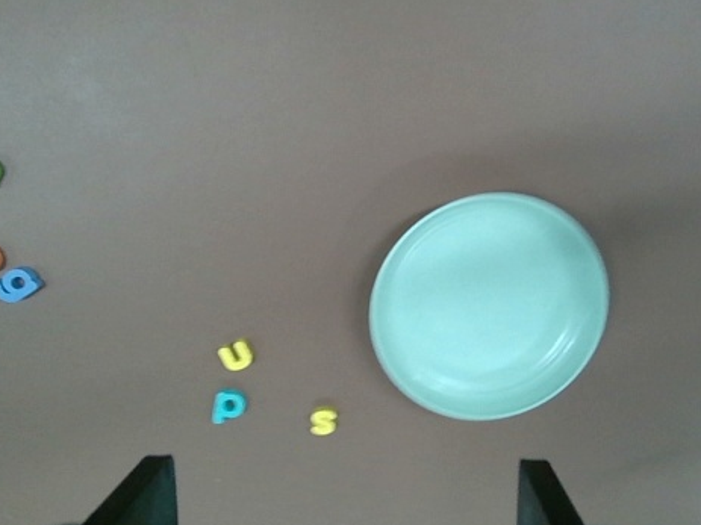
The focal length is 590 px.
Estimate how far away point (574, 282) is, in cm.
49.7
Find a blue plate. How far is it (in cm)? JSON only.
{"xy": [489, 298], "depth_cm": 50.3}
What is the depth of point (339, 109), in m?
0.46
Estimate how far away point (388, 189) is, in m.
0.48
